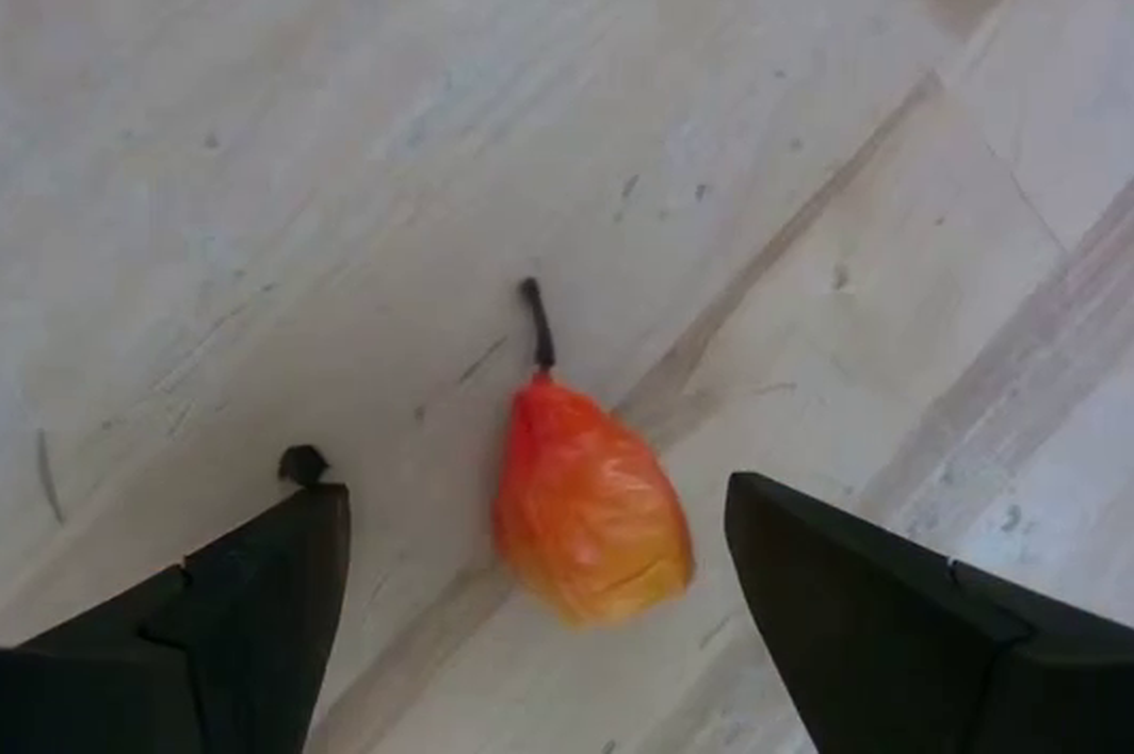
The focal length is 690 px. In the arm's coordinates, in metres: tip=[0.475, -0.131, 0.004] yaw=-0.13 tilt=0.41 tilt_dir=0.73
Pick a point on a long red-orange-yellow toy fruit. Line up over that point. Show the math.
Long red-orange-yellow toy fruit: pixel (589, 522)
Where the gripper would land: (533, 497)
Error right in the image ≈ 0.001 m
Error up in the image ≈ 0.000 m
Image right, in the arm's axes = (cos(yaw), sin(yaw)) = (cos(-0.13), sin(-0.13)) = (0.992, -0.130)
Image up, in the arm's axes = (-sin(yaw), cos(yaw)) = (0.130, 0.992)
Move = error right × image right + error up × image up = 0.001 × (0.992, -0.130) + 0.000 × (0.130, 0.992) = (0.001, 0.000) m
Target = tip + move = (0.475, -0.131) + (0.001, 0.000) = (0.476, -0.131) m
Distance to move = √(0.001² + 0.000²) = 0.001 m
Lined up before moving (within 0.02 m)? 0.001 < 0.02, so yes
